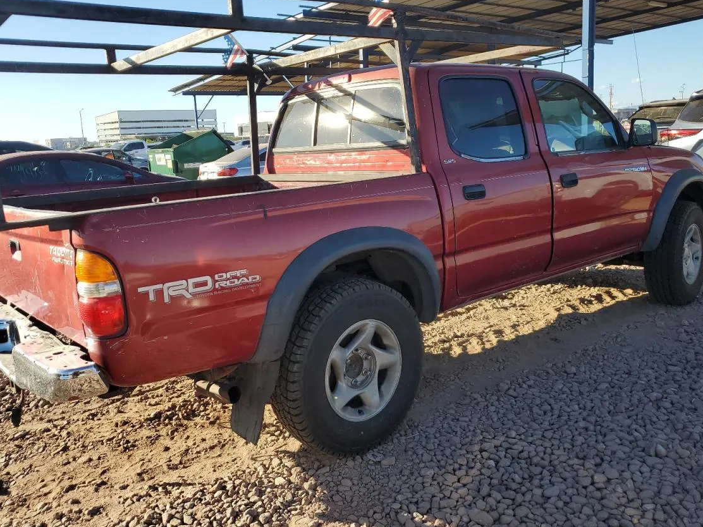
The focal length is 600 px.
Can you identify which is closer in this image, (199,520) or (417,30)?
(199,520)

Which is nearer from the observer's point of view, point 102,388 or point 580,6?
point 102,388

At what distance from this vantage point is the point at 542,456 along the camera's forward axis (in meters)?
2.94

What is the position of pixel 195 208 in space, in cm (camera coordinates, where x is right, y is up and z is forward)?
(-64, 23, 247)

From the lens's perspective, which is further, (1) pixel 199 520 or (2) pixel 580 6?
(2) pixel 580 6

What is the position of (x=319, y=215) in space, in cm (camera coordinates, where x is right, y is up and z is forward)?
(-15, 22, 284)

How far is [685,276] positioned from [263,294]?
4.05 meters

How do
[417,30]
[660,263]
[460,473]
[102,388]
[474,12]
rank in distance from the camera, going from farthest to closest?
[474,12], [660,263], [417,30], [460,473], [102,388]

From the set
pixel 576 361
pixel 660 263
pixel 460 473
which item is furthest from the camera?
pixel 660 263

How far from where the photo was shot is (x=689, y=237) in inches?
204

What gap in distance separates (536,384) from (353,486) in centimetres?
152

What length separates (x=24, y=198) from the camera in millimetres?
3673

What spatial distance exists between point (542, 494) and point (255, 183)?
3076 mm

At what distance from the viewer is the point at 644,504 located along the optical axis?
254cm

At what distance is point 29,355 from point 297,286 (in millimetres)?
1161

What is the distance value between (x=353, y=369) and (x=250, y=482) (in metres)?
0.74

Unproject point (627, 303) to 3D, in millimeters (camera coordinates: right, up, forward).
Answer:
(2446, -356, 5331)

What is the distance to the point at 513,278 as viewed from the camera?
3.96m

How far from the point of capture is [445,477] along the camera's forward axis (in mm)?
2830

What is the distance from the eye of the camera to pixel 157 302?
2.37 metres

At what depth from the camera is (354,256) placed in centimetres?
307

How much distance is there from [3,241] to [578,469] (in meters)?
3.10

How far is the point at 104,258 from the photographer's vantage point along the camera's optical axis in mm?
2273
